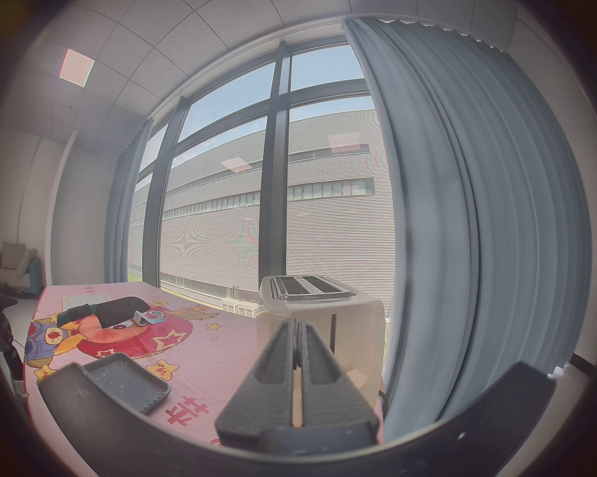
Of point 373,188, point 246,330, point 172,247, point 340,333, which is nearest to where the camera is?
point 340,333

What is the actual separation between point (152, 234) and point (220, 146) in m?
1.011

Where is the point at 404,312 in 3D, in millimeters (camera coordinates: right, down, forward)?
(317, 221, 397)

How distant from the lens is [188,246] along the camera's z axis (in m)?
1.024

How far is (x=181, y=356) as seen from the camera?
0.686 ft

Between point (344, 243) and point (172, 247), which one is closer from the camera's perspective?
point (344, 243)

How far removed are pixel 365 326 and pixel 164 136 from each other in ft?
6.807

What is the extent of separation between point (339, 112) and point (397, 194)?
60.2 cm

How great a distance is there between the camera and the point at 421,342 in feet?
1.104

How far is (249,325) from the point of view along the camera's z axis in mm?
375

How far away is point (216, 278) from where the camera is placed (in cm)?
91.0

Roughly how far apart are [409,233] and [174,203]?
1.555 metres

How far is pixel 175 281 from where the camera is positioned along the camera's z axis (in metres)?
1.090

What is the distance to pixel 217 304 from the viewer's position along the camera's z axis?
2.985ft

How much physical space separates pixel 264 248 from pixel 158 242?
1.253m

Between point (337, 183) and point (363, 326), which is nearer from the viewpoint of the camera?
point (363, 326)

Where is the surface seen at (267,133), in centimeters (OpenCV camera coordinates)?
(-15.6, -54.8, 74.4)

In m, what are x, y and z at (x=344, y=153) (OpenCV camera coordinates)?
(0.219, -0.399, 0.690)

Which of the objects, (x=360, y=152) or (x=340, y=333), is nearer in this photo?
(x=340, y=333)

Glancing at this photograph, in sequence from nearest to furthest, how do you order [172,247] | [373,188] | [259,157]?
[373,188], [259,157], [172,247]

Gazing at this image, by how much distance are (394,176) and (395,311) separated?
1.404 ft

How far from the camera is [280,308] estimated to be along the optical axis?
12.2cm

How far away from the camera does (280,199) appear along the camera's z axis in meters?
0.750
